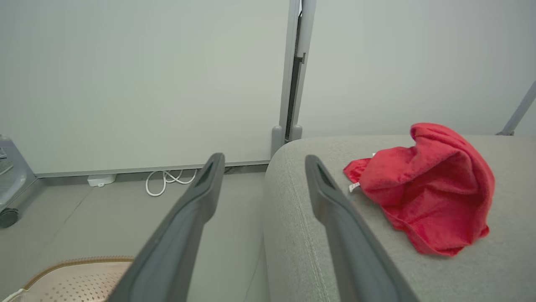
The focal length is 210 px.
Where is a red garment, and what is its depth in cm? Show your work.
Pixel: (429, 180)
Opposite edges: (392, 223), (473, 147)
Size in pixels = sqrt((473 - 392)**2 + (223 - 147)**2) = 111 px
Physical size ~ 12.8 cm
Distance = focal length * physical size / size in pixels = 210 * 12.8 / 111 = 24.2 cm
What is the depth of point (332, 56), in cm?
67.7
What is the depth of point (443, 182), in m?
0.237
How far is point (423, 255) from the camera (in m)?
0.239
